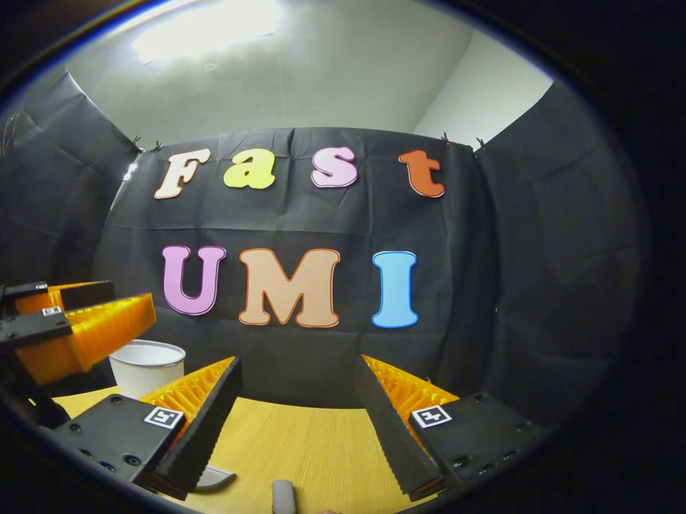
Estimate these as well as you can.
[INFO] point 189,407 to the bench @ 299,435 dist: 0.47 meters
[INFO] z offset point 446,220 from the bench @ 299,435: 0.27 meters
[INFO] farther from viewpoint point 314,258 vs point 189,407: Point 314,258
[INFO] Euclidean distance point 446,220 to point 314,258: 0.39 meters
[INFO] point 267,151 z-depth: 0.67 meters
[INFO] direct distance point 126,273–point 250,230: 0.47 meters
